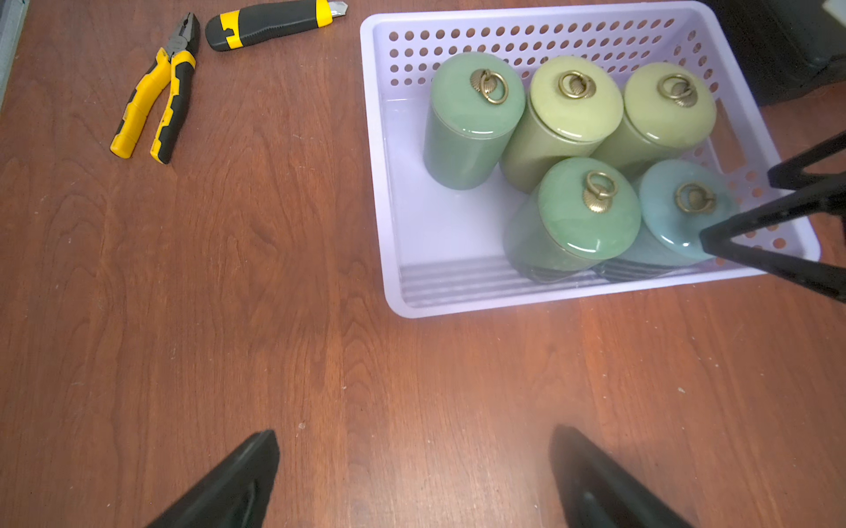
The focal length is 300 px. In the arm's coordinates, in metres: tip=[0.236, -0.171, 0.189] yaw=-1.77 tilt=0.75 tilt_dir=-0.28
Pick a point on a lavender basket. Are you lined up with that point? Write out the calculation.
Lavender basket: at (457, 305)
Spot straight below the gripper: (402, 389)
Gap right in the picture: about 0.035 m
Gap up in the picture: about 0.057 m
Picture right, in the arm's axes = (cos(yaw), sin(yaw)) = (cos(-1.77), sin(-1.77)) = (-0.198, -0.980)
Picture up, in the arm's axes = (-sin(yaw), cos(yaw)) = (0.980, -0.198)
Move = gap right * picture right + gap up * picture up = 0.035 * (-0.198, -0.980) + 0.057 * (0.980, -0.198) = (0.049, -0.046) m
Target = tip + move = (0.236, -0.171) + (0.049, -0.046) = (0.285, -0.217) m
Length of the move = sqrt(0.049^2 + (-0.046)^2) = 0.067 m
Lined up (within 0.02 m)? 0.067 >= 0.02, so no
